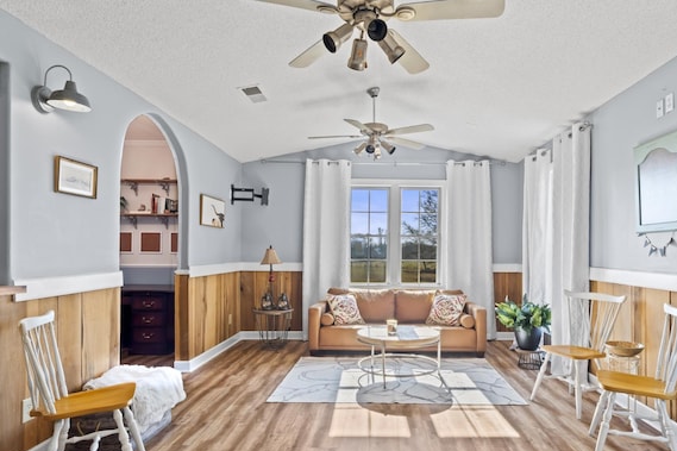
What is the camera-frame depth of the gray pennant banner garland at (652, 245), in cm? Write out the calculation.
Edges: (639, 236), (674, 236)
Real size across the line of sight: about 25.9 cm
Size in pixels = 674 - 639 = 35 px
Focal length: about 420 px
Depth = focal length * real size / size in pixels = 420 * 25.9 / 35 = 310.8 cm
